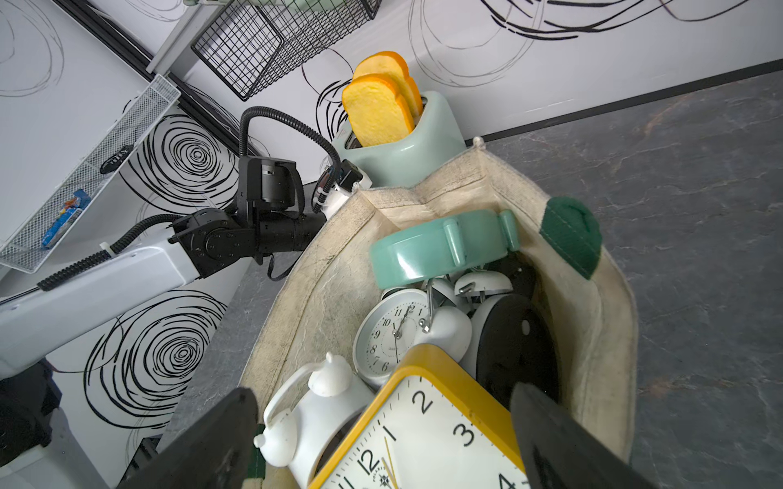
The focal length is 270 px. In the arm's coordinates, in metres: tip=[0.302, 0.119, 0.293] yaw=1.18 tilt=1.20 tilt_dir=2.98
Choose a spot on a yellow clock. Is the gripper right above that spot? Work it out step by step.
Yellow clock: at (437, 426)
Where the gripper would land: (462, 429)
Gap right in the image ≈ -0.014 m
Gap up in the image ≈ 0.001 m
Image right, in the arm's axes = (cos(yaw), sin(yaw)) = (cos(1.18), sin(1.18)) = (0.381, 0.925)
Image up, in the arm's axes = (-sin(yaw), cos(yaw)) = (-0.925, 0.381)
Move = gap right × image right + gap up × image up = -0.014 × (0.381, 0.925) + 0.001 × (-0.925, 0.381) = (-0.006, -0.013) m
New position = tip + move = (0.302, 0.119) + (-0.006, -0.013) = (0.296, 0.106) m
Distance to move = √((-0.006)² + (-0.013)²) = 0.014 m
Lined up (within 0.02 m)? 0.014 < 0.02, so yes
